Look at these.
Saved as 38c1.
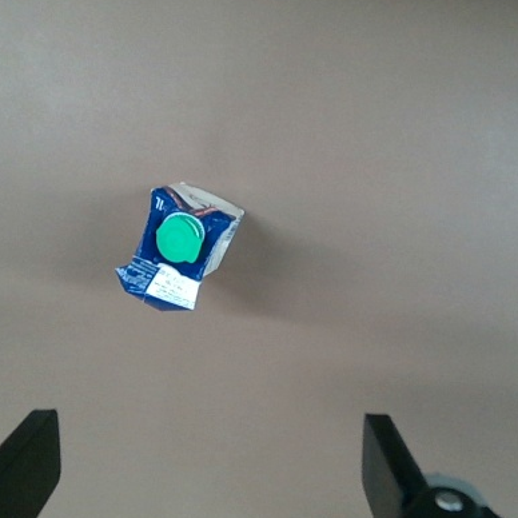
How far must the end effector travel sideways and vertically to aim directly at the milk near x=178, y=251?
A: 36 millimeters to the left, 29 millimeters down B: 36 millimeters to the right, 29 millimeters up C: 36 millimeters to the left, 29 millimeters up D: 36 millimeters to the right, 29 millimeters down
C
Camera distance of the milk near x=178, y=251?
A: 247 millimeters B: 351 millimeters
B
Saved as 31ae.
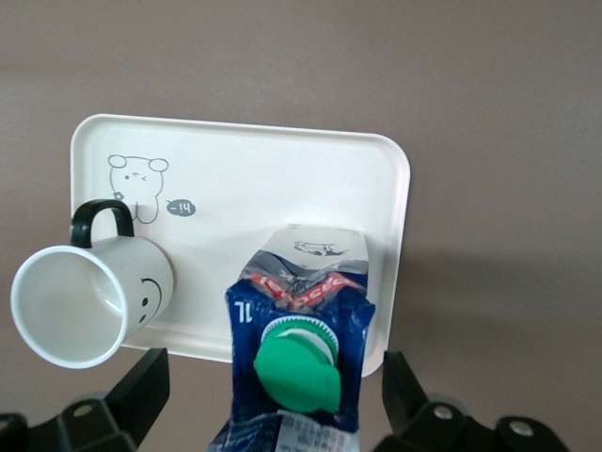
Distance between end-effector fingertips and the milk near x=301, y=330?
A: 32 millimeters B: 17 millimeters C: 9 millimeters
A
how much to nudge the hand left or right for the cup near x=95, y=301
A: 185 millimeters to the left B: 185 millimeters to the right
A
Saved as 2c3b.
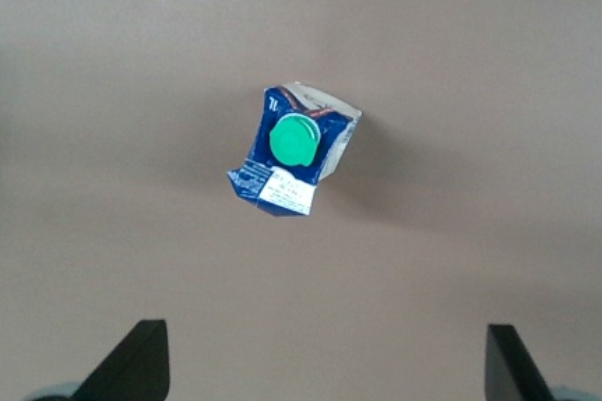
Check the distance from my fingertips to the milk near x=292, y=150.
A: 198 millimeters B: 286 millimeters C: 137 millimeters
A
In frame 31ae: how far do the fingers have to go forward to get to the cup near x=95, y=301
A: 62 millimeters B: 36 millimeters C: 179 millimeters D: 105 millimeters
C
